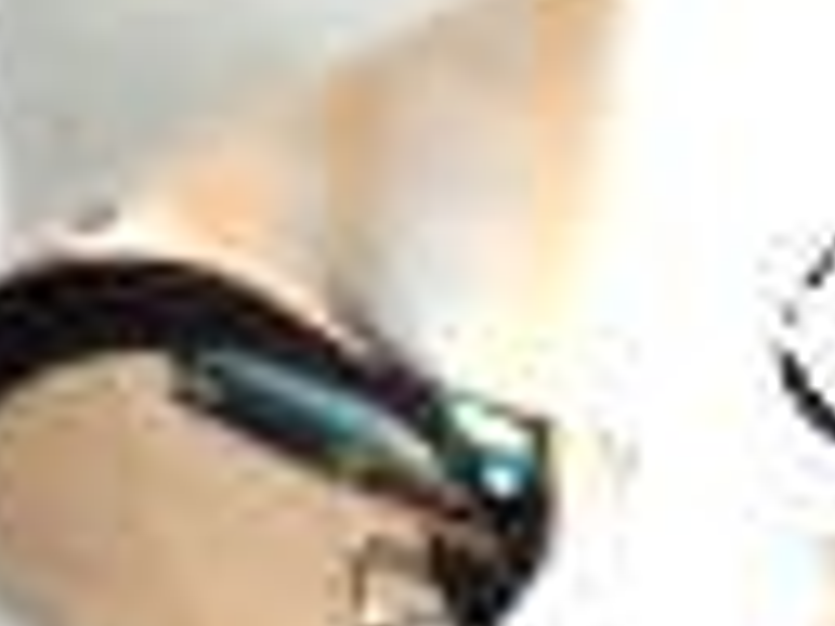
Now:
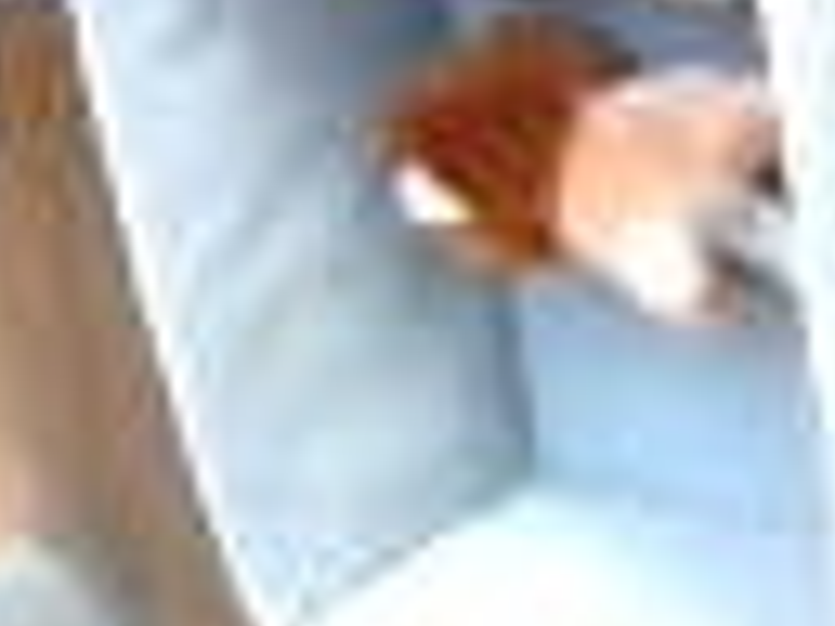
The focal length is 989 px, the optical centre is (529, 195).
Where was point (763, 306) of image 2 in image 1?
out of view
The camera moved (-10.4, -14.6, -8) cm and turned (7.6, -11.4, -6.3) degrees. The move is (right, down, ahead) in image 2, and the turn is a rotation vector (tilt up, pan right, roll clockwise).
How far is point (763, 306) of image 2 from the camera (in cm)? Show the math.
In image 1: out of view, so can't triangulate
Estimated depth: about 33.6 cm
